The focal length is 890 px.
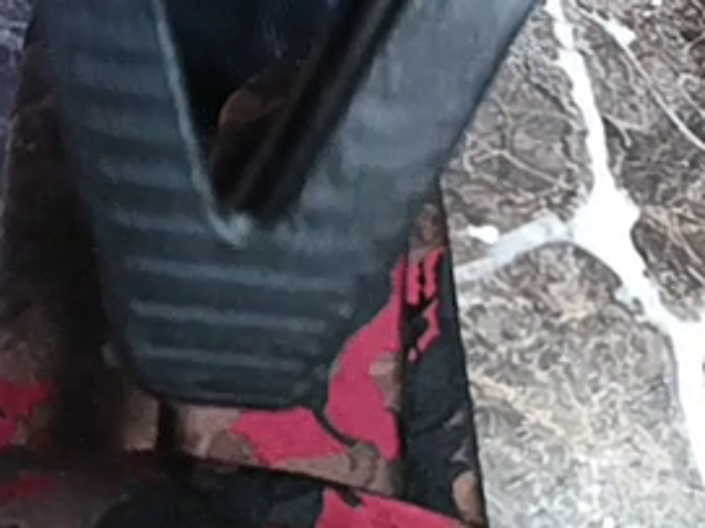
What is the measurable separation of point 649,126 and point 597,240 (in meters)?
0.035

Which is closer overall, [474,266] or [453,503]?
[453,503]

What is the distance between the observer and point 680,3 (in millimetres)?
201

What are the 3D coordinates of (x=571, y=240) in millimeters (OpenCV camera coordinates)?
(39, -4, 155)

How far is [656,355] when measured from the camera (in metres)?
0.143

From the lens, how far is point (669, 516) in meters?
0.127

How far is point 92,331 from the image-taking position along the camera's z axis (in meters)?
0.122

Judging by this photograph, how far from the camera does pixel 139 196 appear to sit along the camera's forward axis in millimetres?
67

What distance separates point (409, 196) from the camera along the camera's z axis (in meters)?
0.072

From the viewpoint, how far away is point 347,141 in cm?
6.9

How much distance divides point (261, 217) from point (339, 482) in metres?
0.043

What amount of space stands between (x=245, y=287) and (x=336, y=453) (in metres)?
0.050

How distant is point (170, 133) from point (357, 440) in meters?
0.062

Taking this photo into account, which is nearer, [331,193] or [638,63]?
[331,193]

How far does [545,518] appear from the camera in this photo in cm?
12.5

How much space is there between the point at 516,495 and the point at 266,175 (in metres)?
0.075

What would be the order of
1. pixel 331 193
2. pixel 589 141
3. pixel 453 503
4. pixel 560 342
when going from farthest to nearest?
pixel 589 141
pixel 560 342
pixel 453 503
pixel 331 193

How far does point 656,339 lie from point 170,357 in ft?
0.326

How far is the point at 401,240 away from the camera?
7.3cm

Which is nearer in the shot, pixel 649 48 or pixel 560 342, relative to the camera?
pixel 560 342

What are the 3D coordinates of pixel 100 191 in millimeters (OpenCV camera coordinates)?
(-19, -5, 67)

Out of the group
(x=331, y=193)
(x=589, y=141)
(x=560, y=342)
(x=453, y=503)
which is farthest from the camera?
(x=589, y=141)

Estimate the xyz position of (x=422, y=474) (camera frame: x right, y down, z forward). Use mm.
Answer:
(10, 28, 117)
